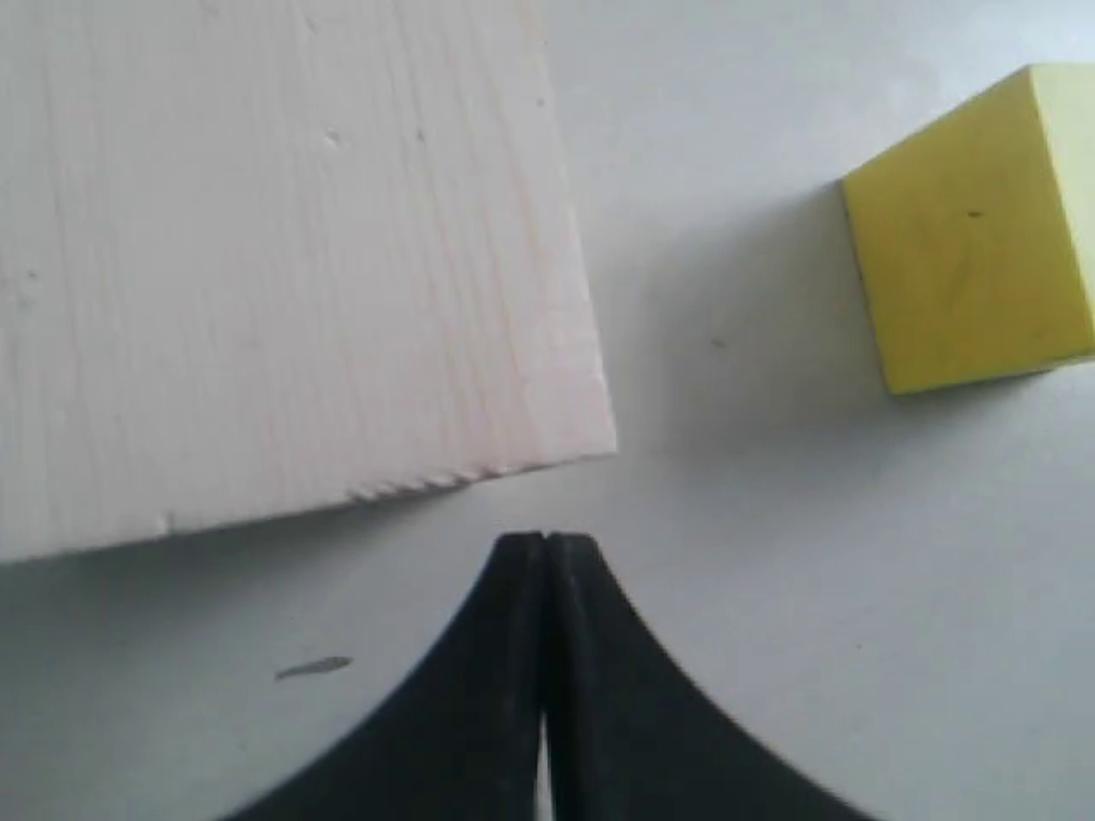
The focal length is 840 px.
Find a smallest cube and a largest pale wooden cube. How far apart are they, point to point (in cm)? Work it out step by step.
Smallest cube: pixel (976, 212), depth ~ 18.7 cm
Largest pale wooden cube: pixel (295, 281), depth ~ 9.8 cm
Difference across the image ~ 12.6 cm
Depth difference = 18.7 - 9.8 = 8.9 cm
Straight-line distance = sqrt(difference across the image**2 + depth difference**2) = sqrt(12.6**2 + 8.9**2) = 15.4 cm
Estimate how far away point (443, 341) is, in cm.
10.1
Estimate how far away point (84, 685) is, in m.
0.153
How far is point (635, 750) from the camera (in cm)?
6.8
